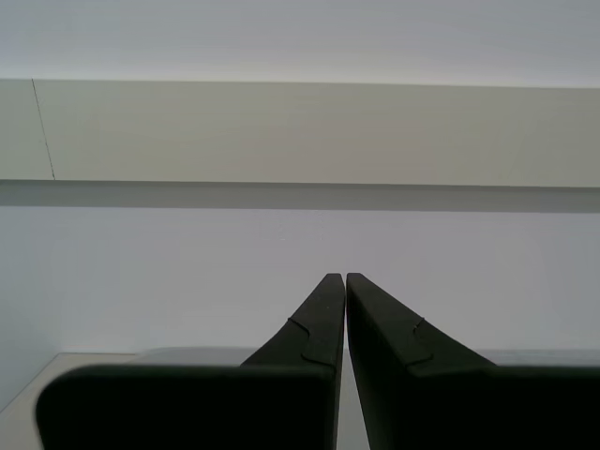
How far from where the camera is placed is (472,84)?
42.4 cm

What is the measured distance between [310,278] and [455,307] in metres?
0.226

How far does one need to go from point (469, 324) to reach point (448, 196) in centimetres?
21.3

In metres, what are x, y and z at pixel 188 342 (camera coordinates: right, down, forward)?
(-0.186, 0.181, 0.576)

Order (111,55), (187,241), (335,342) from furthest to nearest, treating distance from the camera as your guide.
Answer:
(187,241), (111,55), (335,342)

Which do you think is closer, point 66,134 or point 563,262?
point 66,134

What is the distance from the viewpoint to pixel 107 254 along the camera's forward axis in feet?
1.732

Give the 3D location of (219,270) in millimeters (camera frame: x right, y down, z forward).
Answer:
(-128, 62, 537)

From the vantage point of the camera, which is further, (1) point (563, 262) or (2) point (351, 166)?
(1) point (563, 262)

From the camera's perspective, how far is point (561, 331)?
573mm

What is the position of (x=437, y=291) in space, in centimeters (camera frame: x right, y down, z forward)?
(19.5, 9.5, 54.9)

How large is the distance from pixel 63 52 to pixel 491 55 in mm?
507

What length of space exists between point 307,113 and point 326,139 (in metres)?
0.037

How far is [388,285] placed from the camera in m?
0.544

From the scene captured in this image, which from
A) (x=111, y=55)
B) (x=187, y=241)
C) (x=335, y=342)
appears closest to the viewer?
(x=335, y=342)

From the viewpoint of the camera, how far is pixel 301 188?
498 mm

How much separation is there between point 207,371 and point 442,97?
1.497 feet

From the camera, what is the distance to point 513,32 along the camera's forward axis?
1.397 ft

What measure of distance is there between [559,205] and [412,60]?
0.958 feet

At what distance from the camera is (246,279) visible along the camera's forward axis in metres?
0.542

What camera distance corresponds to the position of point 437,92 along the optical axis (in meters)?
0.423

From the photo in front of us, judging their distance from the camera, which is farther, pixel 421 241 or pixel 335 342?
pixel 421 241

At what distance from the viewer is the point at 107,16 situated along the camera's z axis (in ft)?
1.366
